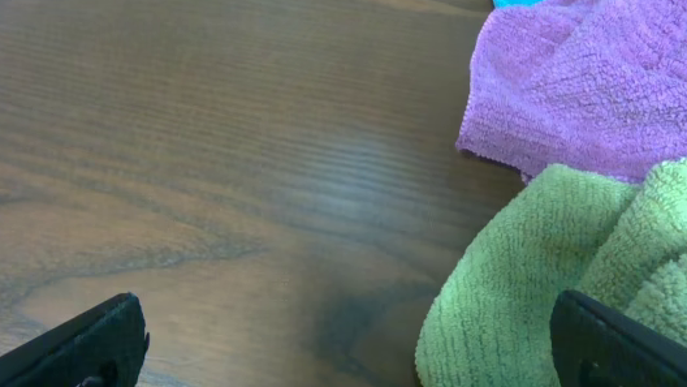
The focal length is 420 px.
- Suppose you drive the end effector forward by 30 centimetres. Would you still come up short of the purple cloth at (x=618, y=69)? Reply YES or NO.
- NO
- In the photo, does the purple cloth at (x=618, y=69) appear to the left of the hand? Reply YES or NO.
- NO
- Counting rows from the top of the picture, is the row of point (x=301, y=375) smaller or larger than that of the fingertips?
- larger
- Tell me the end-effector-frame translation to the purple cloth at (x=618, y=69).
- 12.2 centimetres right, 3.5 centimetres up and 11.6 centimetres forward
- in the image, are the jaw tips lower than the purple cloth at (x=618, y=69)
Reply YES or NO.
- YES
